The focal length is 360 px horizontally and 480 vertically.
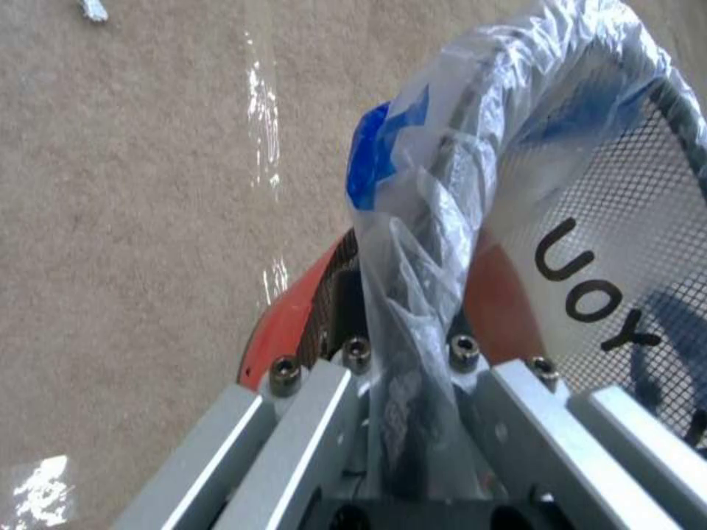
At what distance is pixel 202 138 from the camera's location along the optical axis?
0.435m

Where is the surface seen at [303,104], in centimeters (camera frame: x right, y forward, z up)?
(-7.1, 51.7, 16.9)

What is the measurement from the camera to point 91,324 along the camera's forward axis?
1.119 ft

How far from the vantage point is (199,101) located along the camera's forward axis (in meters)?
0.445

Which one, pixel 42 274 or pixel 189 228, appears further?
pixel 189 228

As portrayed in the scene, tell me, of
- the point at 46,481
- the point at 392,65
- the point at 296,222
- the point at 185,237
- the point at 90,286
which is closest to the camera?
the point at 46,481

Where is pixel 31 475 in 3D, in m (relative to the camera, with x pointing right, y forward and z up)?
(-0.270, 0.299, -0.135)

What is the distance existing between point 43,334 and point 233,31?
352mm

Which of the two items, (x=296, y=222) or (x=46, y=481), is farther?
(x=296, y=222)

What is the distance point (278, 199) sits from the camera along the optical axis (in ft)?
1.522

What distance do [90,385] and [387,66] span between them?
1.755 ft

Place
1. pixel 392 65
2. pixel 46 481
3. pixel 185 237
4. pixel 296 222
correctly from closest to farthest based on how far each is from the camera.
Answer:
pixel 46 481
pixel 185 237
pixel 296 222
pixel 392 65

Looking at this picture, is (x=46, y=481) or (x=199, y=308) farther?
(x=199, y=308)

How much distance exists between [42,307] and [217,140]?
0.720ft

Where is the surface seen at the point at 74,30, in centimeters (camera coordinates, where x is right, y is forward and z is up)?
(-30.9, 39.6, 19.2)

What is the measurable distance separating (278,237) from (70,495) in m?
0.272

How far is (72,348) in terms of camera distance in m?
0.331

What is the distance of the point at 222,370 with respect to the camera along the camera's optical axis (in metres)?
0.385

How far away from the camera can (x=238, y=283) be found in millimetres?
415

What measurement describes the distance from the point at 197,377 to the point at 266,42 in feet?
1.167

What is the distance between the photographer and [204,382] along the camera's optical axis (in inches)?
14.75

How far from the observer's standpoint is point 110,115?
0.392 m

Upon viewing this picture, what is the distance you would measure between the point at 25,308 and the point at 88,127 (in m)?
0.151
